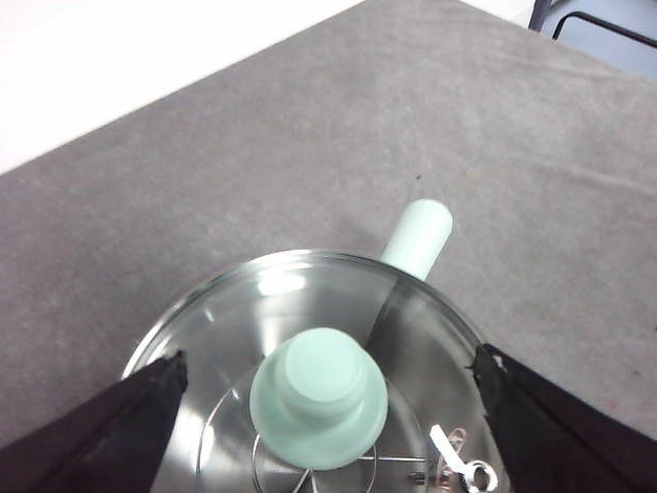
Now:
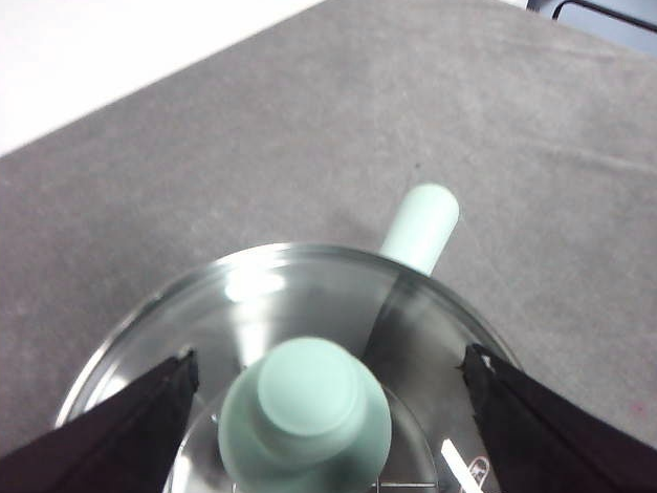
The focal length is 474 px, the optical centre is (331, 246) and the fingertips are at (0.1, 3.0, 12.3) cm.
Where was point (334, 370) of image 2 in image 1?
[344, 354]
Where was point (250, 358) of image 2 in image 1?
[270, 345]
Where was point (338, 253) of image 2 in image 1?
[347, 259]
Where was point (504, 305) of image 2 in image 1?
[494, 309]
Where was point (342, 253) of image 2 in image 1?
[349, 259]
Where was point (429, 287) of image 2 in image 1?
[424, 292]
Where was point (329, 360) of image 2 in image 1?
[340, 345]
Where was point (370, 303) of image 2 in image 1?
[372, 303]
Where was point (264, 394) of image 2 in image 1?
[290, 369]
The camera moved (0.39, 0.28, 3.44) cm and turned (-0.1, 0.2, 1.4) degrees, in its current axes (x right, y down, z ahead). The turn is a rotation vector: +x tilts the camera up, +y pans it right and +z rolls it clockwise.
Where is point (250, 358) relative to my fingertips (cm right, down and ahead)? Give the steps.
Same point in image 1: (270, 345)
Lens distortion: small
Without the rotation = (270, 345) rotated by (0.1, -0.2, -1.4) degrees = (271, 346)
Disparity in x = 271 - 250 = 21 px
Pixels from centre = 271 - 331 = -60 px
Depth = (focal length × move right - pixels from centre × move ahead) / disparity = (474 × 0.39 - (-60) × 3.44) / 21 = (184.86 - (-206.4)) / 21 = 391.26 / 21 = 18.6 cm
Right of the camera = (x - centre x) × depth / focal length = (250 - 331) × 18.6 / 474 = -3.2 cm
Down from the camera = (y - centre y) × depth / focal length = (358 - 246) × 18.6 / 474 = 4.4 cm
Offset = (right, down, depth) - fingertips = (-3.2, 4.4, 18.6) - (0.1, 3.0, 12.3) = (-3.3, 1.4, 6.3) cm
Between the fingers? no
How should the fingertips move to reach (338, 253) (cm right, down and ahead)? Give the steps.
Same point in image 1: (347, 259)
Lens distortion: small
Without the rotation = (347, 259) rotated by (0.1, -0.2, -1.4) degrees = (346, 258)
Disparity in x = 346 - 338 = 8 px, too small to triangulate
Estimated depth ≈ 19.8 cm
Right of the camera = (x - centre x) × depth / focal length = (338 - 331) × 19.8 / 474 = 0.3 cm
Down from the camera = (y - centre y) × depth / focal length = (253 - 246) × 19.8 / 474 = 0.3 cm
Offset = (right, down, depth) - fingertips = (0.3, 0.3, 19.8) - (0.1, 3.0, 12.3) = (0.2, -2.7, 7.5) cm
Between the fingers? no
